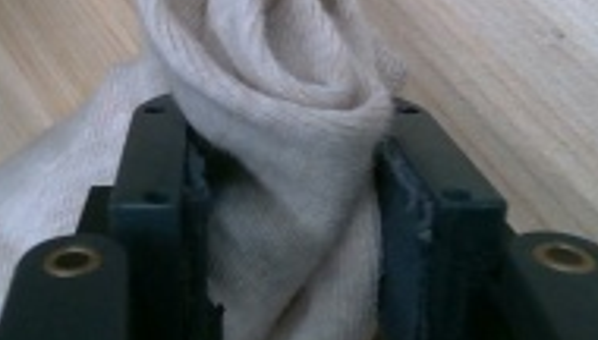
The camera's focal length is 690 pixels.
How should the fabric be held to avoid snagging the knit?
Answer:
Gently, with a light grip.
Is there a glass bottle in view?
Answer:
No, there isn't.
In this photo, does the spot at (483, 234) lie less than 3 cm from the point the shot was taken from? True or false?
Answer:
False.
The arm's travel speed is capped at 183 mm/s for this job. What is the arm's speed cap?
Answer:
The arm's speed is capped at 183 mm/s.
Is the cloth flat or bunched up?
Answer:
The cloth is bunched up in folds.
Which of these two is further from the camera: the spot at (196, 272), the spot at (508, 45)?
Answer:
The spot at (508, 45).
